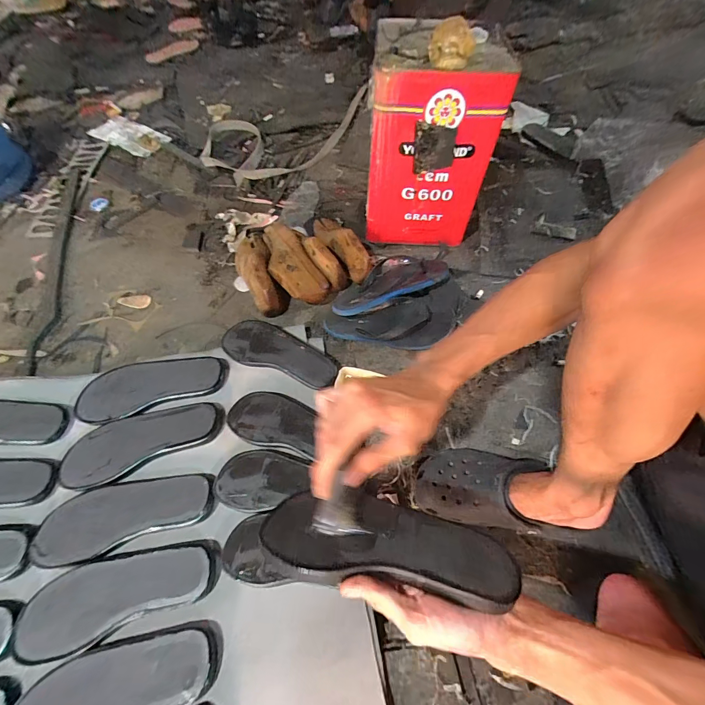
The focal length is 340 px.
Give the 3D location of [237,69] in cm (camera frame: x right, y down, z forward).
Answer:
(-44.1, -108.1, 131.5)

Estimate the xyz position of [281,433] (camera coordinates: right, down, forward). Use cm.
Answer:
(-11.7, 13.4, 56.7)

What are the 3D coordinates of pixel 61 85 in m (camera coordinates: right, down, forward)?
(-1.098, -1.008, 1.298)

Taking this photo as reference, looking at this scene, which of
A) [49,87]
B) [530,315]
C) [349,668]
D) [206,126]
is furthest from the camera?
[49,87]

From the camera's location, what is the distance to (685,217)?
0.543 ft

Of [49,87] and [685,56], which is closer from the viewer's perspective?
[685,56]

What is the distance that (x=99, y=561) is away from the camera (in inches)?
19.06

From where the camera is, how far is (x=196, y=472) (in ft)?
1.86

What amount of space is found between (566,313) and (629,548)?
1.246ft

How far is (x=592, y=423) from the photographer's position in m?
0.30

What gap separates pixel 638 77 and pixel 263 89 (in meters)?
1.21

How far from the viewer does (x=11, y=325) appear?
2.455ft

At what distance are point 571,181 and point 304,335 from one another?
72.3 centimetres

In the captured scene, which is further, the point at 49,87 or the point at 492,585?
the point at 49,87

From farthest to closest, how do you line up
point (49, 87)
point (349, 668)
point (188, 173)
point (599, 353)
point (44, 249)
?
1. point (49, 87)
2. point (188, 173)
3. point (44, 249)
4. point (349, 668)
5. point (599, 353)

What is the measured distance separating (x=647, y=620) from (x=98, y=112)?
1.84 meters

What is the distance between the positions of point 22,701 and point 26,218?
1.06m

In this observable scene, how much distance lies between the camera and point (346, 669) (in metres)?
0.41

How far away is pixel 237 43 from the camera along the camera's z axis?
56.99 inches

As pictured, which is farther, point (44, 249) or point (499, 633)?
point (44, 249)

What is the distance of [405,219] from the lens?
76.5 centimetres

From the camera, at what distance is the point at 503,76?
21.04 inches

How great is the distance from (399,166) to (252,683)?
2.705 feet
